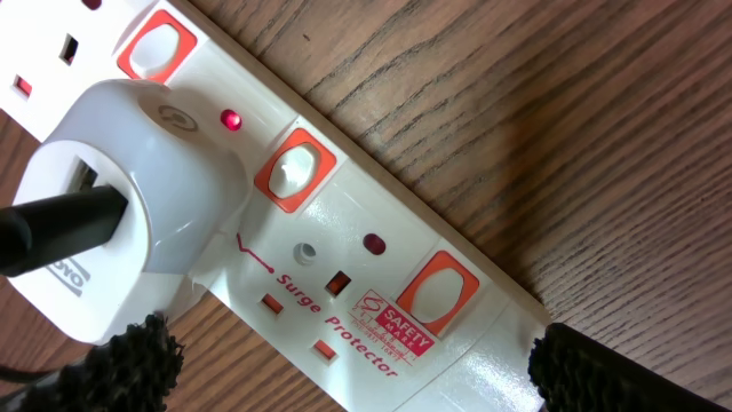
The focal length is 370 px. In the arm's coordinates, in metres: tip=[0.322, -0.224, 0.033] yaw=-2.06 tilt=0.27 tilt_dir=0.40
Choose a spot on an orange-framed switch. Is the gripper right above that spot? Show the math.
Orange-framed switch: pixel (432, 299)
Where the gripper would land: (373, 310)
Gap right in the image ≈ 0.017 m
Gap up in the image ≈ 0.004 m
Image right, in the arm's axes = (cos(yaw), sin(yaw)) = (cos(-2.06), sin(-2.06)) = (-0.470, -0.883)
Image up, in the arm's axes = (-sin(yaw), cos(yaw)) = (0.883, -0.470)
Move = gap right · image right + gap up · image up = 0.017 · (-0.470, -0.883) + 0.004 · (0.883, -0.470) = (-0.004, -0.017) m
Goal = tip + move = (0.322, -0.224) + (-0.004, -0.017) = (0.318, -0.241) m
Length of the move = √((-0.004)² + (-0.017)²) = 0.017 m
Lined up (within 0.02 m)? 0.017 < 0.02, so yes
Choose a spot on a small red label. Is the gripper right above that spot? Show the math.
Small red label: pixel (395, 322)
Where the gripper would land: (373, 310)
Gap right in the image ≈ 0.006 m
Gap up in the image ≈ -0.003 m
Image right, in the arm's axes = (cos(yaw), sin(yaw)) = (cos(-2.06), sin(-2.06)) = (-0.470, -0.883)
Image up, in the arm's axes = (-sin(yaw), cos(yaw)) = (0.883, -0.470)
Move = gap right · image right + gap up · image up = 0.006 · (-0.470, -0.883) + (-0.003) · (0.883, -0.470) = (-0.005, -0.004) m
Goal = tip + move = (0.322, -0.224) + (-0.005, -0.004) = (0.317, -0.228) m
Length of the move = √((-0.005)² + (-0.004)²) = 0.006 m
Lined up (within 0.02 m)? 0.006 < 0.02, so yes
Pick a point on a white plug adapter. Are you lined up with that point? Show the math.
White plug adapter: pixel (130, 142)
Where the gripper would land: (373, 310)
Gap right in the image ≈ -0.047 m
Gap up in the image ≈ 0.051 m
Image right, in the arm's axes = (cos(yaw), sin(yaw)) = (cos(-2.06), sin(-2.06)) = (-0.470, -0.883)
Image up, in the arm's axes = (-sin(yaw), cos(yaw)) = (0.883, -0.470)
Move = gap right · image right + gap up · image up = -0.047 · (-0.470, -0.883) + 0.051 · (0.883, -0.470) = (0.067, 0.018) m
Goal = tip + move = (0.322, -0.224) + (0.067, 0.018) = (0.389, -0.206) m
Length of the move = √(0.067² + 0.018²) = 0.069 m
Lined up (within 0.02 m)? 0.069 ≥ 0.02, so no
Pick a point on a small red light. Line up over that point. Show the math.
Small red light: pixel (232, 121)
Where the gripper would land: (373, 310)
Gap right in the image ≈ -0.043 m
Gap up in the image ≈ 0.054 m
Image right, in the arm's axes = (cos(yaw), sin(yaw)) = (cos(-2.06), sin(-2.06)) = (-0.470, -0.883)
Image up, in the arm's axes = (-sin(yaw), cos(yaw)) = (0.883, -0.470)
Move = gap right · image right + gap up · image up = -0.043 · (-0.470, -0.883) + 0.054 · (0.883, -0.470) = (0.068, 0.013) m
Goal = tip + move = (0.322, -0.224) + (0.068, 0.013) = (0.390, -0.211) m
Length of the move = √(0.068² + 0.013²) = 0.069 m
Lined up already (within 0.02 m)? 0.069 ≥ 0.02, so no
